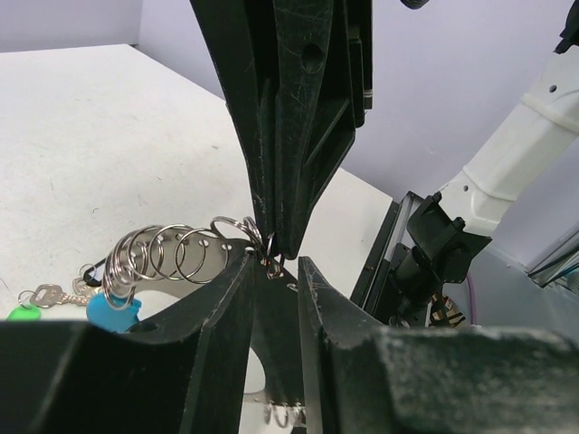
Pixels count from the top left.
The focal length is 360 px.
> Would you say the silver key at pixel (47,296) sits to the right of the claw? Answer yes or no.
no
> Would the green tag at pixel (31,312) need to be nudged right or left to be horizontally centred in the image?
right
